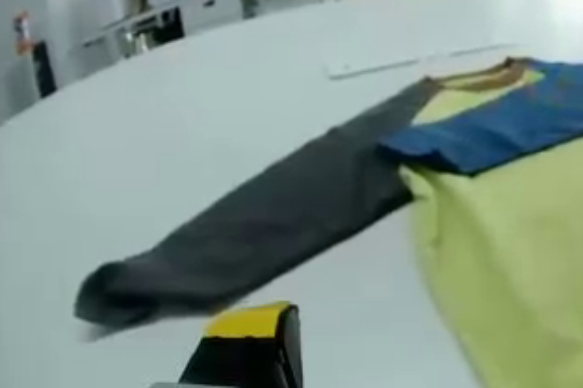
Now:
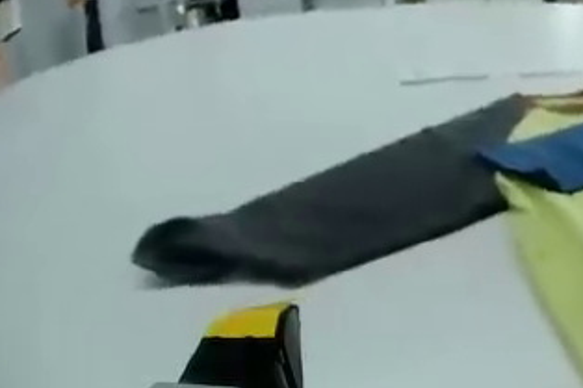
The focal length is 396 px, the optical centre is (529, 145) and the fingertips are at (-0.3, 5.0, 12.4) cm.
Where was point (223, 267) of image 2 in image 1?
[151, 306]
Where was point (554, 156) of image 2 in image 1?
[458, 138]
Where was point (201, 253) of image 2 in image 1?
[130, 296]
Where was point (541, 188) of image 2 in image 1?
[442, 173]
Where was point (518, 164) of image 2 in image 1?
[420, 150]
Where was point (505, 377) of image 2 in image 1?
[405, 383]
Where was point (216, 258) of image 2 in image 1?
[143, 299]
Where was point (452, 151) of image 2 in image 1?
[353, 147]
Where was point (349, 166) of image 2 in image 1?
[257, 180]
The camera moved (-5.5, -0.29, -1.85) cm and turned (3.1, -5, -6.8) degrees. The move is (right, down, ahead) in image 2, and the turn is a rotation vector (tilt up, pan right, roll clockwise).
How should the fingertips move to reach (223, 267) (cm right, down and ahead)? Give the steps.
Match in image 1: (151, 306)
Lens distortion: too large to triangulate
Estimated depth: about 20.2 cm
Right of the camera: about -21.1 cm
Down from the camera: about 8.4 cm
From the fingertips = (right, down, depth) - fingertips = (-21.1, 8.4, 20.2) - (-0.3, 5.0, 12.4) = (-20.8, 3.4, 7.8) cm
Between the fingers? no
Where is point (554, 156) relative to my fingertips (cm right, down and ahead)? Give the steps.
Match in image 1: (458, 138)
Lens distortion: small
Without the rotation = (458, 138) rotated by (-3.1, 5, 6.8) degrees = (493, 153)
Disparity in x = 493 - 554 = -61 px
Pixels from centre = 493 - 529 = -36 px
Depth = (focal length * move right - pixels from centre * move ahead) / disparity = (396 * (-5.5) - (-36) * (-1.85)) / (-61) = (-2178 - 66.6) / (-61) = -2244.6 / (-61) = 36.8 cm
Right of the camera = (x - centre x) * depth / focal length = (554 - 529) * 36.8 / 396 = 2.3 cm
Down from the camera = (y - centre y) * depth / focal length = (156 - 145) * 36.8 / 396 = 1.0 cm
From the fingertips = (right, down, depth) - fingertips = (2.3, 1.0, 36.8) - (-0.3, 5.0, 12.4) = (2.6, -4.0, 24.4) cm
Between the fingers? no
